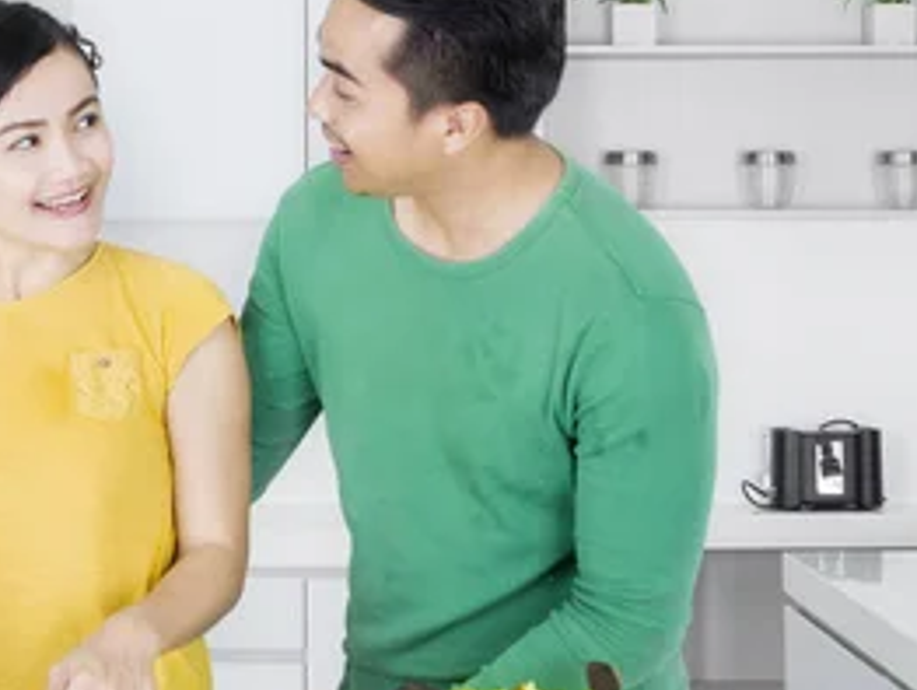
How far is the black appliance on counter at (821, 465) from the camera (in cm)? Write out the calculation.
Endpoints: (742, 481), (883, 479)
True size ~ 30.0 cm
Apparent size = sqrt((883 - 742)**2 + (481 - 479)**2) = 141 px
Focal length ~ 2290 px
Depth = focal length * true size / apparent size = 2290 * 30.0 / 141 = 487.2 cm
